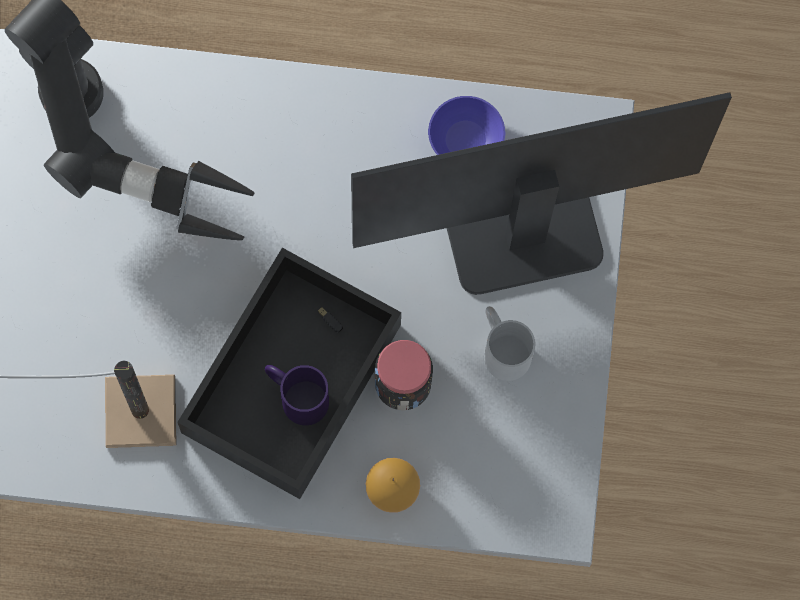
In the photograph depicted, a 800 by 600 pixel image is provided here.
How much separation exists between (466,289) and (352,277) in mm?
171

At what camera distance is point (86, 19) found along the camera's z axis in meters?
4.597

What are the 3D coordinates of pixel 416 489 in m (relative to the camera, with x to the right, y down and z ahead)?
(0.024, 0.271, 3.405)

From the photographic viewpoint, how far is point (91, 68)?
11.772ft

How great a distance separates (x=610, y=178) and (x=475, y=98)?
288mm

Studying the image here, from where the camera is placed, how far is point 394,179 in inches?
125.18

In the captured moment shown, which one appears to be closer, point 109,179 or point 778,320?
point 109,179

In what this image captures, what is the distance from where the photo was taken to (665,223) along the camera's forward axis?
177.37 inches

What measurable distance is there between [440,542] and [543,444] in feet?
0.688

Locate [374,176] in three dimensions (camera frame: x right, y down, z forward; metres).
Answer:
(-0.034, -0.163, 3.148)

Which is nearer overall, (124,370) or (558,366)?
(124,370)

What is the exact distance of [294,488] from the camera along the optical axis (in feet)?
11.122

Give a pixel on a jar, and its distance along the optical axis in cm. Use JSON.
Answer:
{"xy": [403, 375], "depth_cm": 339.0}

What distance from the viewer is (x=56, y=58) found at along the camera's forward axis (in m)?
3.375

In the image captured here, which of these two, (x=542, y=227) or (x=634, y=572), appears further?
(x=634, y=572)

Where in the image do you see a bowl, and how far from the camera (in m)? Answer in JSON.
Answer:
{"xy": [464, 125], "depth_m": 3.606}

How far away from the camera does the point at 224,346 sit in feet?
11.271

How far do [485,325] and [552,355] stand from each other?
0.109m

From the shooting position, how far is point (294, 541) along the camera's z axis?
14.218 ft
